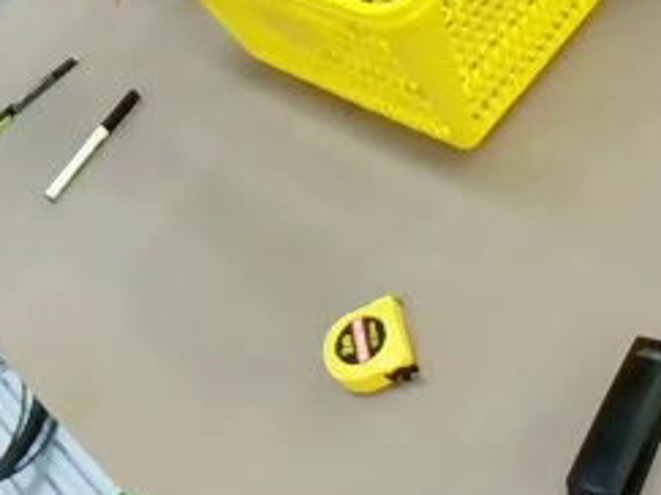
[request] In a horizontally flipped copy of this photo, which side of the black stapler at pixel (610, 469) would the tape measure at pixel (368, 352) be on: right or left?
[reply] right
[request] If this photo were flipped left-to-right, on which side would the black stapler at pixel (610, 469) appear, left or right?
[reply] left
